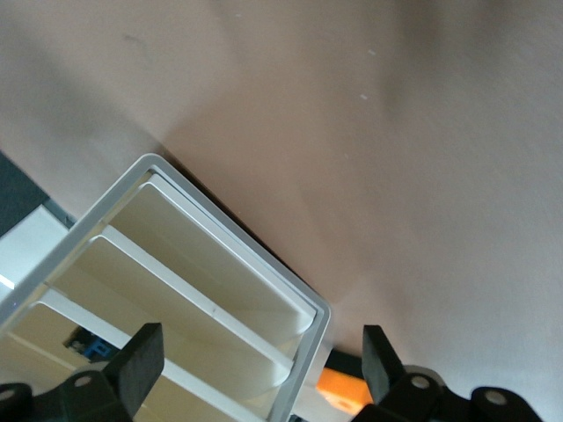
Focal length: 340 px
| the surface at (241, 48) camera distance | 8 inches |
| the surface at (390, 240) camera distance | 11 inches |
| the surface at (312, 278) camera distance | 16 inches |
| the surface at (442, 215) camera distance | 9 inches |
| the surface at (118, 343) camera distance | 11 inches |
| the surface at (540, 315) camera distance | 10 inches |
